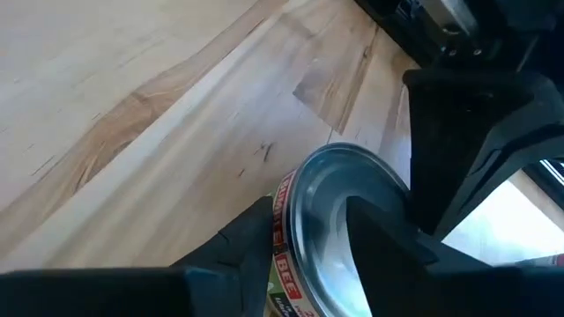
how much farther the point at (297, 18) is than the point at (473, 142) = 3.8 in
proximity winner the point at (322, 164) vs the point at (71, 136) = the point at (71, 136)
the point at (71, 136) to the point at (473, 142) dist = 6.6 in
farther one between the point at (134, 115) and the point at (24, 261) = the point at (134, 115)
estimated 3D distance, the point at (134, 115) to the point at (297, 18) = 6.2 in
real distance the point at (24, 261) to the point at (322, 164) = 4.4 in
camera depth of the point at (178, 89) = 5.5 in
